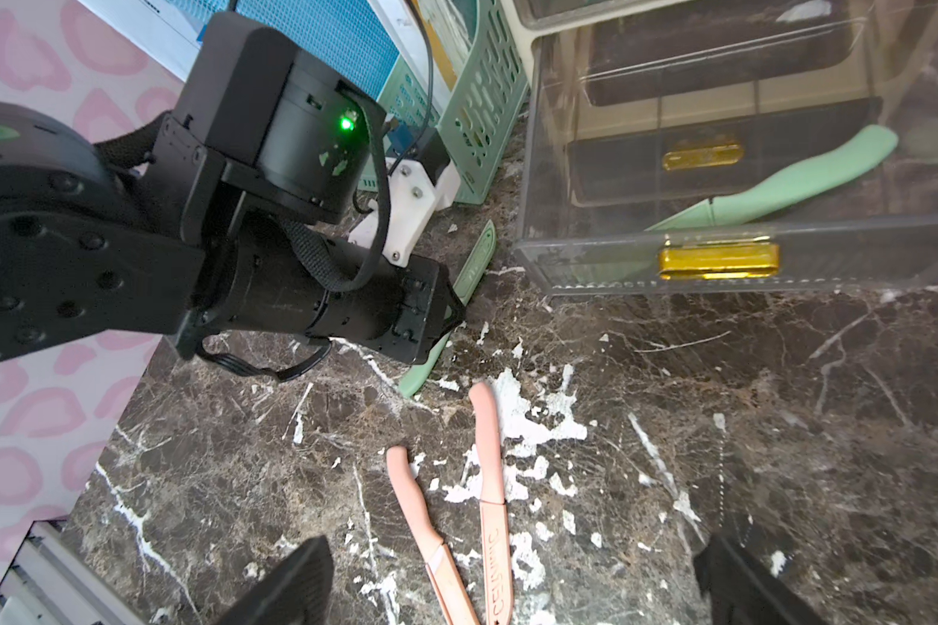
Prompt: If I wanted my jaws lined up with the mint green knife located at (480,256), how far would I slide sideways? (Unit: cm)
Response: Left: 3.4 cm

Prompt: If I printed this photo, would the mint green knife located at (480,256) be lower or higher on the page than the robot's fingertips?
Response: Higher

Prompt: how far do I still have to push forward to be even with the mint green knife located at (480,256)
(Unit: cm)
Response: Around 30.3 cm

